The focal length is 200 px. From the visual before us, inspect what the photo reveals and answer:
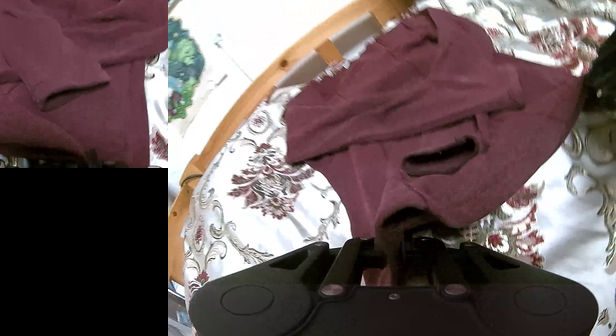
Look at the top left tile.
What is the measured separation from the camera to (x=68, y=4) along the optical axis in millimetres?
330

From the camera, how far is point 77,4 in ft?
1.080

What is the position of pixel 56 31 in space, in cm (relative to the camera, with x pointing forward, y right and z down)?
(27.3, -3.7, -7.2)

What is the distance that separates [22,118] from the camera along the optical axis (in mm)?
122

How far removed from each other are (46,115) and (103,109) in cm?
5.7

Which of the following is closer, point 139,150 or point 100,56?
point 139,150

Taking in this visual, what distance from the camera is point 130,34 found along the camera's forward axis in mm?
294

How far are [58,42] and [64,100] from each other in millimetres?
88

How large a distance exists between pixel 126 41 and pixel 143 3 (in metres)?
0.086

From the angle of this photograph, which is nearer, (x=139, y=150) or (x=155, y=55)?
(x=139, y=150)

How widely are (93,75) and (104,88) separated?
0.75 inches

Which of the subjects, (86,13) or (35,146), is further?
(86,13)

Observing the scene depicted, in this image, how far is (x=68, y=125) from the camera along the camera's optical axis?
0.609 feet

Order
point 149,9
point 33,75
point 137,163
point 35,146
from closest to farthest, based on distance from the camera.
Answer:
point 35,146, point 137,163, point 33,75, point 149,9

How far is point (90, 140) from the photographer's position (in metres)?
0.177

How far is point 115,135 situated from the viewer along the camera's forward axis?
0.184 meters

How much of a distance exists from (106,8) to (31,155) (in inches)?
10.69

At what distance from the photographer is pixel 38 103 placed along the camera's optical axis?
0.198 m

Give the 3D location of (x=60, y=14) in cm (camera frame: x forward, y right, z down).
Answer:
(31.7, -3.7, -11.3)

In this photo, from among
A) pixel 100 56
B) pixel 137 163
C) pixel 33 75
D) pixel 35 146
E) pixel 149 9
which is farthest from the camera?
pixel 149 9

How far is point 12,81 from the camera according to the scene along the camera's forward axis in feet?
0.728

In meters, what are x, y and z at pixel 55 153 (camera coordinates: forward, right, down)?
(0.115, -0.017, 0.041)

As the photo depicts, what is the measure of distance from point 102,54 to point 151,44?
8.0 centimetres
